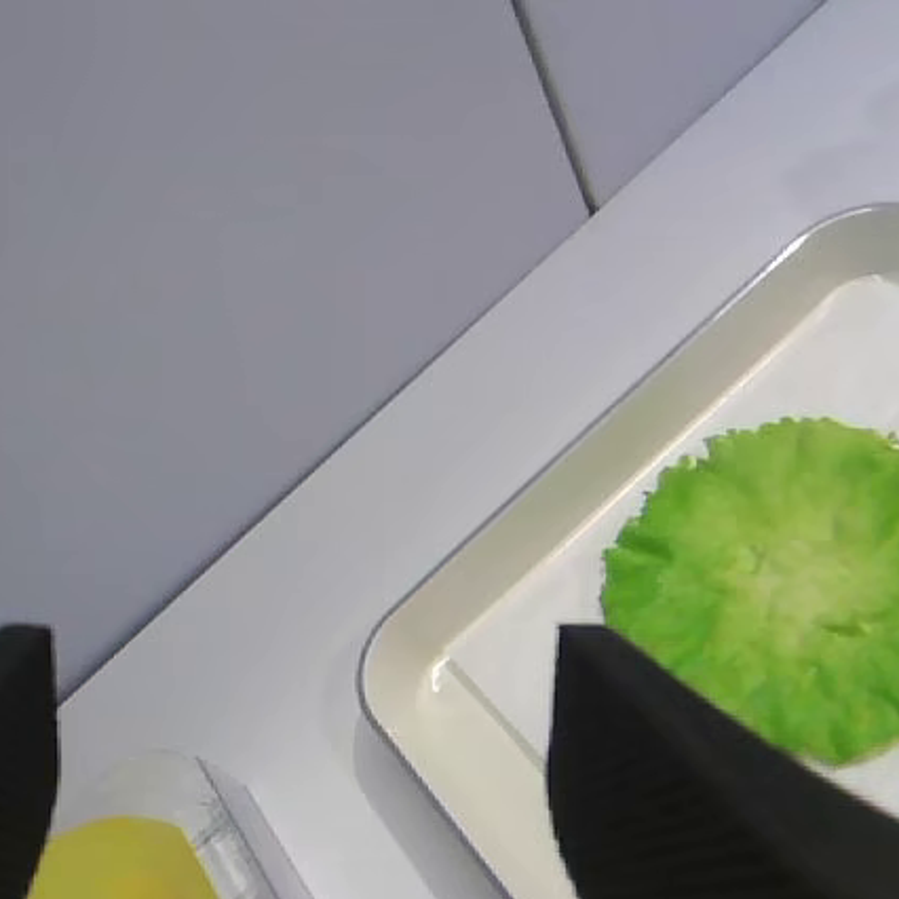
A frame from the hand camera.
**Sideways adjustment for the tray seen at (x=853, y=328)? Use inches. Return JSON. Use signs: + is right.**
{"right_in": 7.5}

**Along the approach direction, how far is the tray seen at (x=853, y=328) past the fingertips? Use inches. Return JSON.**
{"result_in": 9.6}

